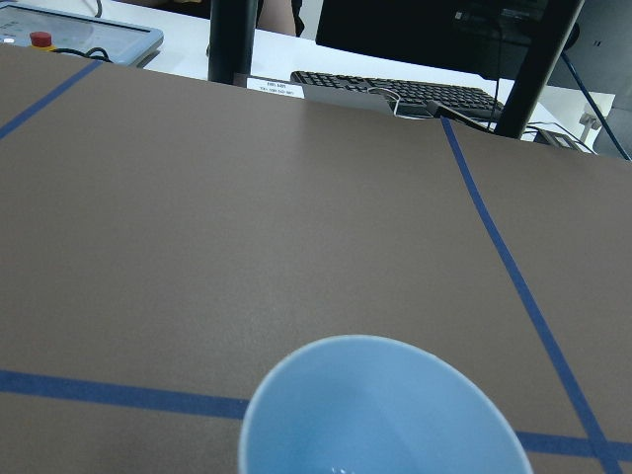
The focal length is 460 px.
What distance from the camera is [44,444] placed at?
181 mm

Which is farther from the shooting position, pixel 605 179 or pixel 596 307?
pixel 605 179

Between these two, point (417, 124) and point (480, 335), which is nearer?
point (480, 335)

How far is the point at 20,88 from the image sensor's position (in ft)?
1.39

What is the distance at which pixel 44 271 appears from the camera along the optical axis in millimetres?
253

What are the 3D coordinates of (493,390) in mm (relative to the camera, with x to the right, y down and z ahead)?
(95, 83, 244)

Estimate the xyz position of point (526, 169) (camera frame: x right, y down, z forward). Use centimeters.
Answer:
(22.6, -7.1, 48.8)

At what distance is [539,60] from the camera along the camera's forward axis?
566mm

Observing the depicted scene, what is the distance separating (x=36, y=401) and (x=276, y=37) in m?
1.04

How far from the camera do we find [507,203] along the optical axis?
417 mm

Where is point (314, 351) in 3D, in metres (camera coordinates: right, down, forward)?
(0.000, 0.034, 0.135)

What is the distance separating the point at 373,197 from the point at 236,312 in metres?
0.17

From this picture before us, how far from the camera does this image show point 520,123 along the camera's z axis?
60.7cm

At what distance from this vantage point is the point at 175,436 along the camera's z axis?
7.61 inches

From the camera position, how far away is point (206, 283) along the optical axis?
10.56 inches

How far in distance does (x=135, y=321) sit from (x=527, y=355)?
0.733ft

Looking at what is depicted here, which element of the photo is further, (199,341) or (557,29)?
(557,29)

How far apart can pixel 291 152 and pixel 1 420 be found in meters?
0.30

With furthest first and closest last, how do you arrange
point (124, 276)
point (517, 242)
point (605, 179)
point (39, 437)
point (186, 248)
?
point (605, 179), point (517, 242), point (186, 248), point (124, 276), point (39, 437)

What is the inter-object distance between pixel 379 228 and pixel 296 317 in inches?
4.63

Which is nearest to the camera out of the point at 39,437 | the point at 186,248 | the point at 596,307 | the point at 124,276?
the point at 39,437

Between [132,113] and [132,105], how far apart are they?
0.059 ft

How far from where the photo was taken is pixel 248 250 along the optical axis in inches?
11.77
